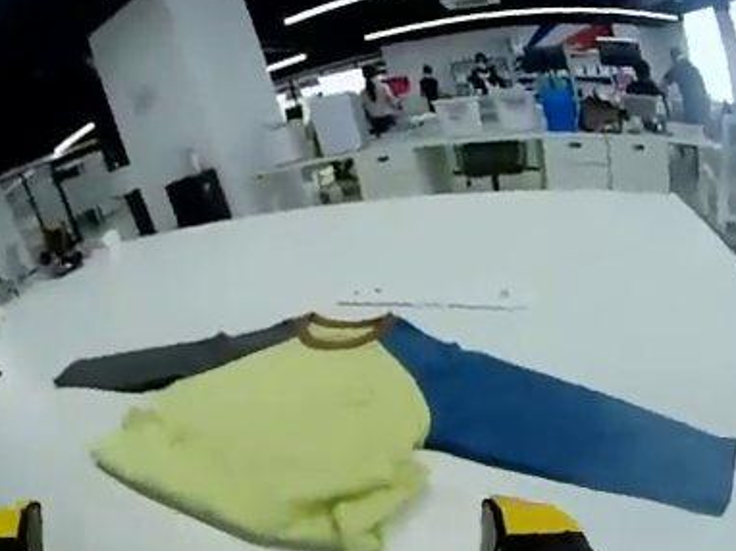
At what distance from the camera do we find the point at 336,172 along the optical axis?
4168 millimetres

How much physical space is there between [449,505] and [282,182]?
3.320 metres

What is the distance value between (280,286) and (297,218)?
1.631 feet

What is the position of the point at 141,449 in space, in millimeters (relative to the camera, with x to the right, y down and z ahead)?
(-244, 192, 369)

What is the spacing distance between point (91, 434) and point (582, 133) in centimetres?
242.6

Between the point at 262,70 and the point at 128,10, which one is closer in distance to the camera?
the point at 128,10

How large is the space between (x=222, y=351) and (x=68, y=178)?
20.321ft

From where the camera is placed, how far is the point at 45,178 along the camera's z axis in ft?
15.429

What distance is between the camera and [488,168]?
3.132 metres

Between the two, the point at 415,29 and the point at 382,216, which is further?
the point at 415,29

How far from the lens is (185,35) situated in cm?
249.4

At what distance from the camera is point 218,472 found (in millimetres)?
331

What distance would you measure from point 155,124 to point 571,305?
3.310 metres

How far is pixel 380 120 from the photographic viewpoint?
4636mm

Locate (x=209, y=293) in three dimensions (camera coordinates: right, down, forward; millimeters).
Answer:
(-321, 34, 783)

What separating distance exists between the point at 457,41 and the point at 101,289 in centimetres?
640.3

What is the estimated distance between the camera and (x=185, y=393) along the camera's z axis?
45.7 cm

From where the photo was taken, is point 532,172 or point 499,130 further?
point 532,172

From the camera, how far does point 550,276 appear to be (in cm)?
58.3

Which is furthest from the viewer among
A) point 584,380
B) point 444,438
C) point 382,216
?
point 382,216

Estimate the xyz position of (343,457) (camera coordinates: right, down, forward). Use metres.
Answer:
(-0.016, 0.158, 0.333)

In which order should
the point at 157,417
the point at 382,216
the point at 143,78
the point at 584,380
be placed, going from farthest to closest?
the point at 143,78 → the point at 382,216 → the point at 157,417 → the point at 584,380

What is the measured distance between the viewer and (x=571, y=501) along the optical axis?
0.827ft
